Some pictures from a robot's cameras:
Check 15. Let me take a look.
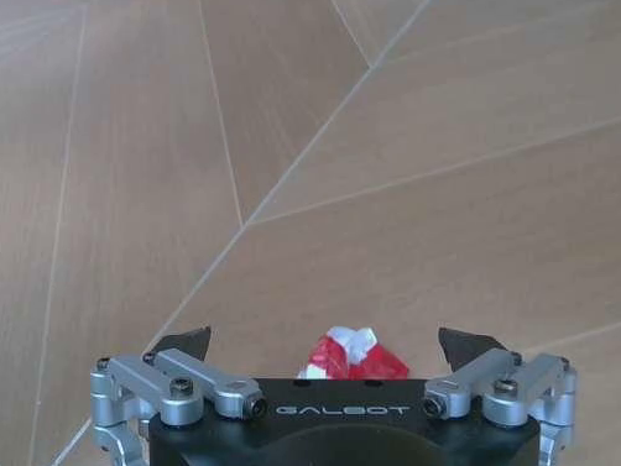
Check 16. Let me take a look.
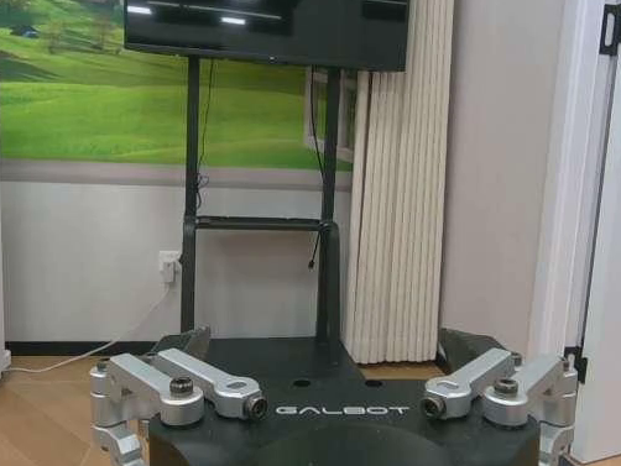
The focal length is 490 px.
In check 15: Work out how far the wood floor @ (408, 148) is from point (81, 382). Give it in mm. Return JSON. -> {"value_mm": 270}
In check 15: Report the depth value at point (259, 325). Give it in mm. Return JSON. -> {"value_mm": 291}
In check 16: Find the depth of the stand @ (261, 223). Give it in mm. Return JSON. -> {"value_mm": 1805}
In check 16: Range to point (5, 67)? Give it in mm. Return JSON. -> {"value_mm": 1719}
